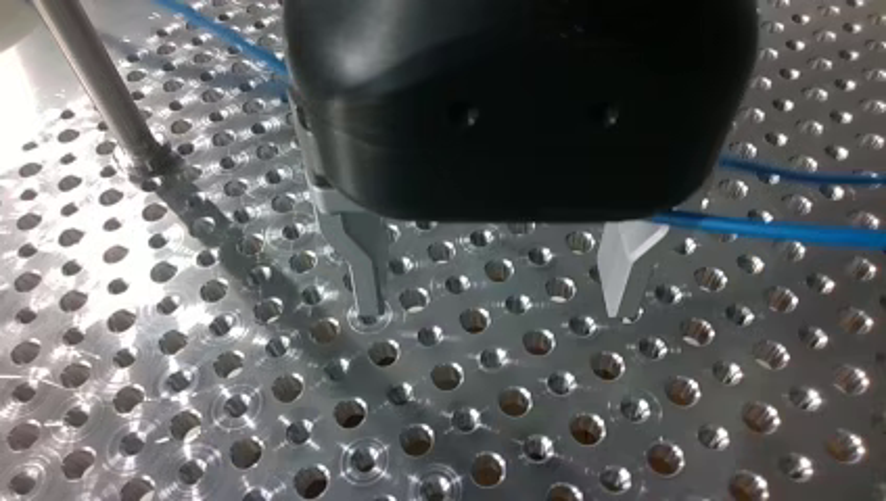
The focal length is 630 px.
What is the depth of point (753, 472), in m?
0.16
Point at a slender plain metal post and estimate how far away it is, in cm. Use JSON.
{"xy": [99, 78], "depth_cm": 20.4}
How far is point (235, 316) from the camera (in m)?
0.20
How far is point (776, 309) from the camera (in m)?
0.19
